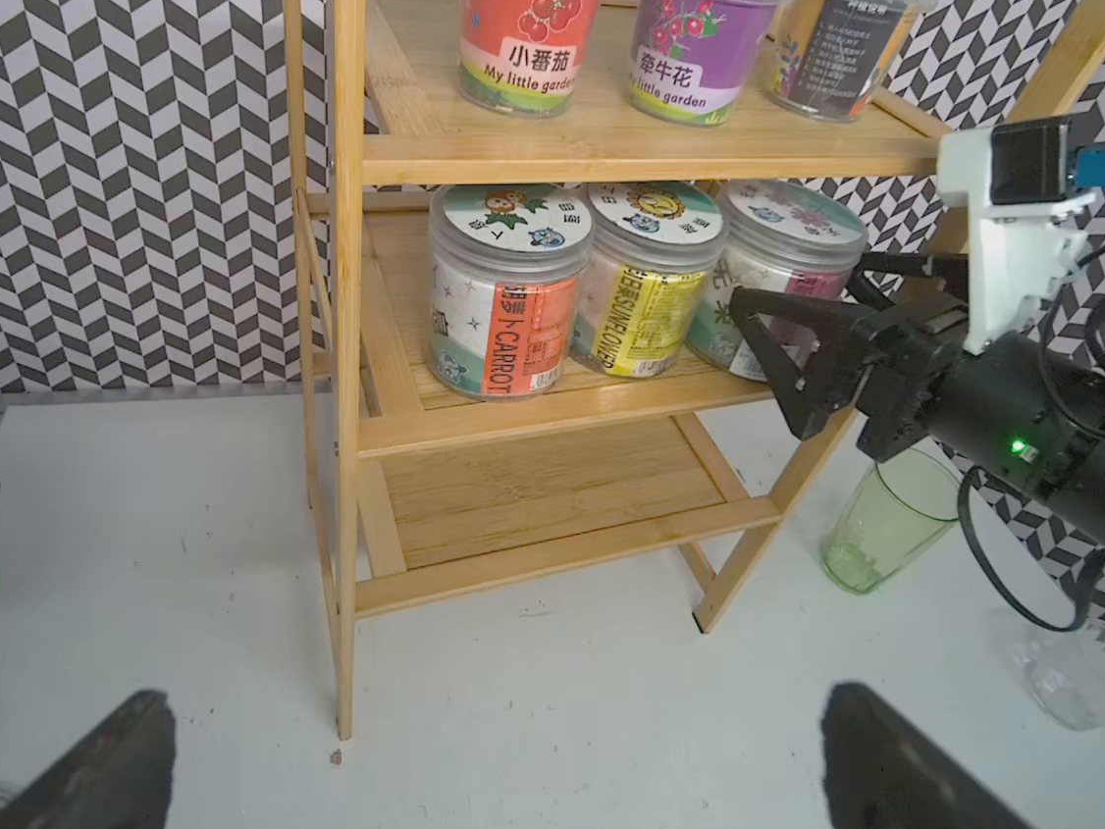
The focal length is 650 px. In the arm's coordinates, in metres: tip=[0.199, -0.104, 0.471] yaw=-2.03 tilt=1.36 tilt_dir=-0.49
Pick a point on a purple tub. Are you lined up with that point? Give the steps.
Purple tub: at (697, 31)
Going straight down, the gripper lands: below the picture
Error right in the picture: about 0.089 m
Error up in the picture: about 0.238 m
Picture right, in the arm's axes = (cos(yaw), sin(yaw)) = (cos(-2.03), sin(-2.03)) = (-0.443, -0.896)
Picture up, in the arm's axes = (-sin(yaw), cos(yaw)) = (0.896, -0.443)
Move = error right * picture right + error up * picture up = 0.089 * (-0.443, -0.896) + 0.238 * (0.896, -0.443) = (0.174, -0.185) m
Target = tip + move = (0.199, -0.104) + (0.174, -0.185) = (0.373, -0.289) m
Length of the move = sqrt(0.174^2 + (-0.185)^2) = 0.254 m
Lined up (within 0.02 m)? 0.254 >= 0.02, so no
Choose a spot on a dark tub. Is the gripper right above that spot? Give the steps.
Dark tub: at (839, 38)
Going straight down, the gripper lands: below the picture
Error right in the picture: about 0.164 m
Error up in the picture: about 0.267 m
Picture right, in the arm's axes = (cos(yaw), sin(yaw)) = (cos(-2.03), sin(-2.03)) = (-0.443, -0.896)
Picture up, in the arm's axes = (-sin(yaw), cos(yaw)) = (0.896, -0.443)
Move = error right * picture right + error up * picture up = 0.164 * (-0.443, -0.896) + 0.267 * (0.896, -0.443) = (0.167, -0.265) m
Target = tip + move = (0.199, -0.104) + (0.167, -0.265) = (0.366, -0.369) m
Length of the move = sqrt(0.167^2 + (-0.265)^2) = 0.313 m
Lined up (within 0.02 m)? 0.313 >= 0.02, so no
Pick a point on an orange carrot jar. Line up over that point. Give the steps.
Orange carrot jar: at (502, 306)
Going straight down, the gripper lands: below the picture
Error right in the picture: about 0.030 m
Error up in the picture: about 0.206 m
Picture right, in the arm's axes = (cos(yaw), sin(yaw)) = (cos(-2.03), sin(-2.03)) = (-0.443, -0.896)
Picture up, in the arm's axes = (-sin(yaw), cos(yaw)) = (0.896, -0.443)
Move = error right * picture right + error up * picture up = 0.030 * (-0.443, -0.896) + 0.206 * (0.896, -0.443) = (0.171, -0.118) m
Target = tip + move = (0.199, -0.104) + (0.171, -0.118) = (0.370, -0.222) m
Length of the move = sqrt(0.171^2 + (-0.118)^2) = 0.208 m
Lined up before moving (within 0.02 m)? 0.208 >= 0.02, so no
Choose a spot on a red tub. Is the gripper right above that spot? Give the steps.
Red tub: at (528, 13)
Going straight down, the gripper lands: below the picture
Error right in the picture: about 0.018 m
Error up in the picture: about 0.221 m
Picture right, in the arm's axes = (cos(yaw), sin(yaw)) = (cos(-2.03), sin(-2.03)) = (-0.443, -0.896)
Picture up, in the arm's axes = (-sin(yaw), cos(yaw)) = (0.896, -0.443)
Move = error right * picture right + error up * picture up = 0.018 * (-0.443, -0.896) + 0.221 * (0.896, -0.443) = (0.190, -0.114) m
Target = tip + move = (0.199, -0.104) + (0.190, -0.114) = (0.389, -0.218) m
Length of the move = sqrt(0.190^2 + (-0.114)^2) = 0.222 m
Lined up (within 0.02 m)? 0.222 >= 0.02, so no
